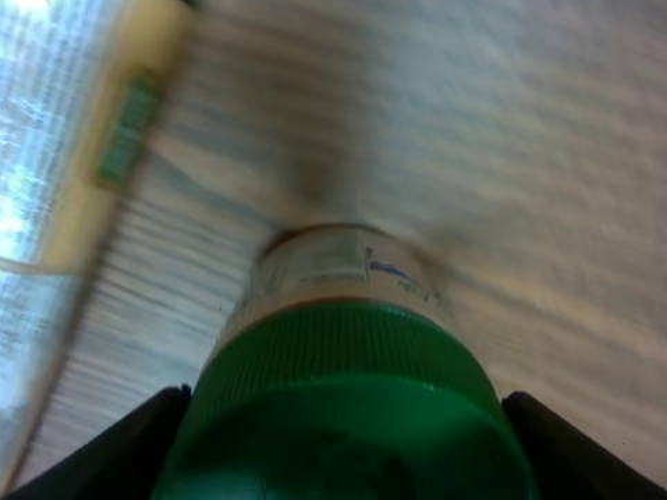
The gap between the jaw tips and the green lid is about 1.2 in.
